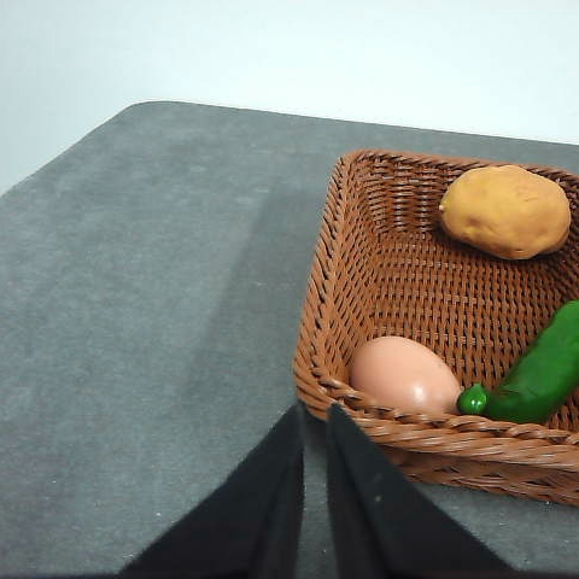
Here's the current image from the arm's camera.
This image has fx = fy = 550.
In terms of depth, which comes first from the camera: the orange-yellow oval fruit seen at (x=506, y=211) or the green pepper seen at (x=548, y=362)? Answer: The orange-yellow oval fruit seen at (x=506, y=211) and the green pepper seen at (x=548, y=362) differ in depth, and the closer of them is the green pepper.
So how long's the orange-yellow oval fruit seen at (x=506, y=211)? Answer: The object referred to as the orange-yellow oval fruit seen at (x=506, y=211) is roughly 9.2 cm long.
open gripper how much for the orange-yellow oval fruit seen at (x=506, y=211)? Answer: From the image, the width of the orange-yellow oval fruit seen at (x=506, y=211) is estimated at 6.2 cm.
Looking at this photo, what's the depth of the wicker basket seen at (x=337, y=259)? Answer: The camera is separated from the wicker basket seen at (x=337, y=259) by 29.8 cm.
